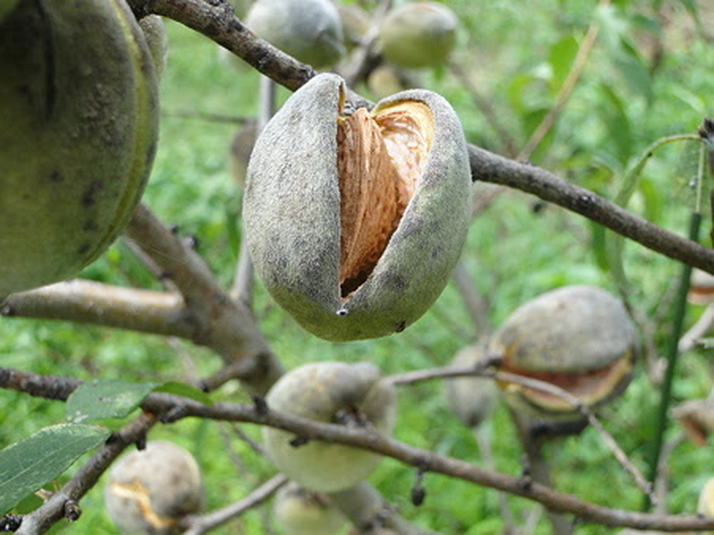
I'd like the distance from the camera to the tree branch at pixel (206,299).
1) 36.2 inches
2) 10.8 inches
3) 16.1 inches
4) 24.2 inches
2

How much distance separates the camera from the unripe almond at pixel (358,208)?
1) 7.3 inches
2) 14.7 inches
1

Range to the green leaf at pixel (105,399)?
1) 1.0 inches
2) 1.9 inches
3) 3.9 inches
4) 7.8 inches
4

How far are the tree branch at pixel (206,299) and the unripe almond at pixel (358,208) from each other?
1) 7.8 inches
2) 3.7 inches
2

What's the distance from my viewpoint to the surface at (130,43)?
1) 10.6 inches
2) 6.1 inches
2

